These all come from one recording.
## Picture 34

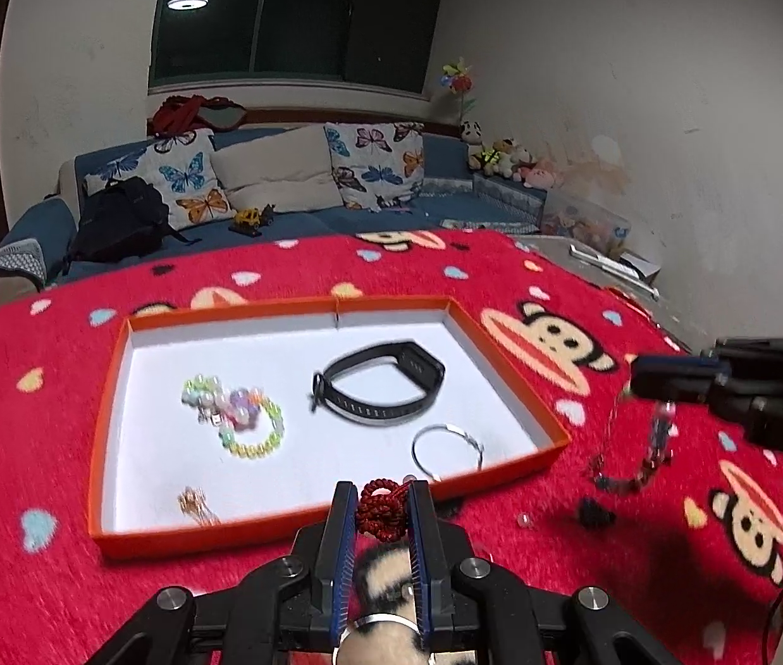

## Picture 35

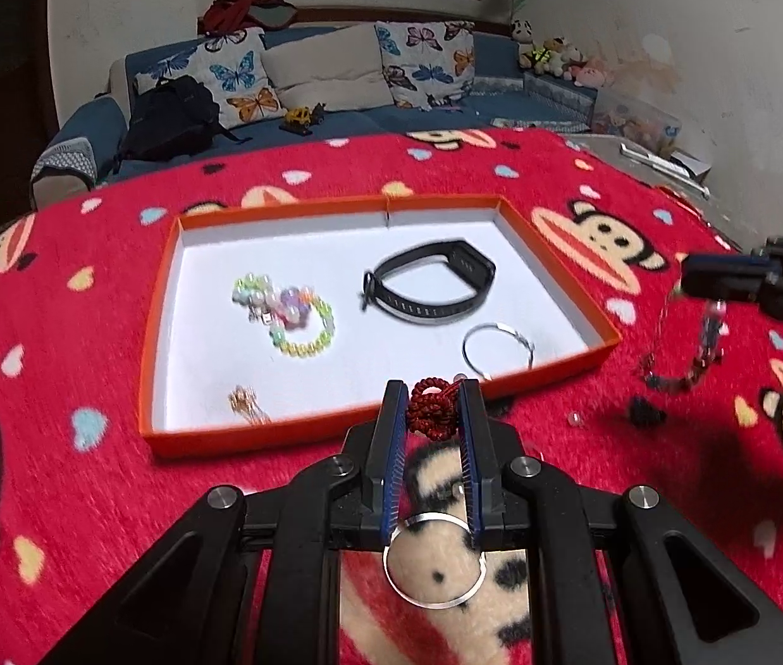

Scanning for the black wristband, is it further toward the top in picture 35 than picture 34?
yes

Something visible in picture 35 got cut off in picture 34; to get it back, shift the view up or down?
down

